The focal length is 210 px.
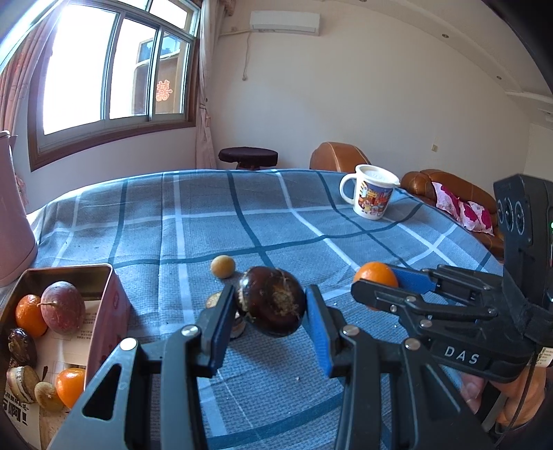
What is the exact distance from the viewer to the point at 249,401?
0.12m

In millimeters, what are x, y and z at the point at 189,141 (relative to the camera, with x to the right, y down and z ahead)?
(-874, -1034, 2016)

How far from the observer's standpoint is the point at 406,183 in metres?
2.14

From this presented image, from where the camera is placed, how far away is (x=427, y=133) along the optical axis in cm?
191.6

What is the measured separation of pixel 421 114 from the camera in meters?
1.80

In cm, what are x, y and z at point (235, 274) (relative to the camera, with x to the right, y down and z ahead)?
(-4.0, 4.3, 23.9)

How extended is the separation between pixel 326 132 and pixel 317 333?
8.225 feet

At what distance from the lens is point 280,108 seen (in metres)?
2.10

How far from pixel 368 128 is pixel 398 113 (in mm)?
483

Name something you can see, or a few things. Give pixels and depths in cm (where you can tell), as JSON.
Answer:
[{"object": "desk", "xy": [311, 222], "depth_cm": 37.1}, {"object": "pink kettle", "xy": [14, 222]}, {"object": "pink tin box", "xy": [107, 312], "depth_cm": 12.2}, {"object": "small yellow fruit", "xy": [223, 266], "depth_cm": 22.6}, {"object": "small jar", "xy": [238, 325]}, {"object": "round purple fruit", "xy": [62, 307]}]

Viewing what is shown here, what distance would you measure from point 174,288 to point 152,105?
1.81 metres

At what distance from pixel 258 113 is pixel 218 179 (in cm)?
220.8

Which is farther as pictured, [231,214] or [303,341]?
[231,214]

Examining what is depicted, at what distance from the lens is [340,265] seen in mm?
270

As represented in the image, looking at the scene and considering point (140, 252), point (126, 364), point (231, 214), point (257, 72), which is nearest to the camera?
point (126, 364)

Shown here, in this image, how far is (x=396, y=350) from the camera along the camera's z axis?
65mm

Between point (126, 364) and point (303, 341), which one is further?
point (303, 341)

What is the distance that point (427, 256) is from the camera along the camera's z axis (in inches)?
12.16
